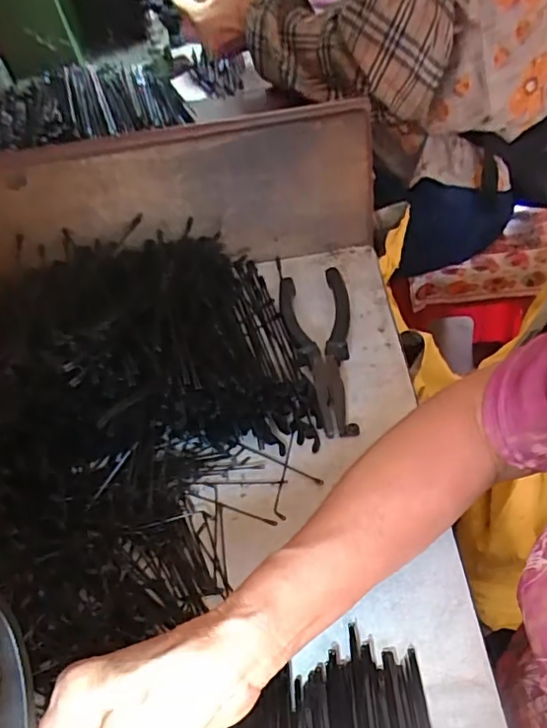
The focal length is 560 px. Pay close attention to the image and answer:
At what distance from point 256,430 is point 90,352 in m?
0.13

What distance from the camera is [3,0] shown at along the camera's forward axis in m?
0.85

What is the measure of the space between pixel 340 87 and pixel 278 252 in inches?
11.46

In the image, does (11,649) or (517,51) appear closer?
(11,649)

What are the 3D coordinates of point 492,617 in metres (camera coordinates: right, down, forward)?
(0.419, 0.483, 0.932)

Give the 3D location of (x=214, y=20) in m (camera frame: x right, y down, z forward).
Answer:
(-0.059, -0.382, 0.854)

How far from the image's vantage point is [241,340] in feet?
1.62

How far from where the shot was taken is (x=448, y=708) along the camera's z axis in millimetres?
256

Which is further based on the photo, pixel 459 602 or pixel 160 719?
pixel 459 602

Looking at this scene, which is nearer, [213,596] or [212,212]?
[213,596]

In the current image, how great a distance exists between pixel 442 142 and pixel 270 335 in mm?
510

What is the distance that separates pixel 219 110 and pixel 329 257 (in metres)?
0.37

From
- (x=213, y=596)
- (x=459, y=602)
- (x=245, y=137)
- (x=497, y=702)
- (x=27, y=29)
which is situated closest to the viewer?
(x=497, y=702)

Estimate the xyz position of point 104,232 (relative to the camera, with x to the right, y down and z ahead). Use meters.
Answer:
(-0.144, -0.098, 0.580)

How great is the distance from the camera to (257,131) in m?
0.54

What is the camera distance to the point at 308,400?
44.2 centimetres

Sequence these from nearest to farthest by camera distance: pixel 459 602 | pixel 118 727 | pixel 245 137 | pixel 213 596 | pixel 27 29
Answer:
pixel 118 727 < pixel 459 602 < pixel 213 596 < pixel 245 137 < pixel 27 29

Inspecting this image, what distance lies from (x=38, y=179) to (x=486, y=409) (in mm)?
419

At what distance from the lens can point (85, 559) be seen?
0.36 meters

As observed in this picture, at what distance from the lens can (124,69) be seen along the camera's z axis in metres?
0.91

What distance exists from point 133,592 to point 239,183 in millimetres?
365

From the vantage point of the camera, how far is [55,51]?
92.3 centimetres

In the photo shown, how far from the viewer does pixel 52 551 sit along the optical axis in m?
0.36
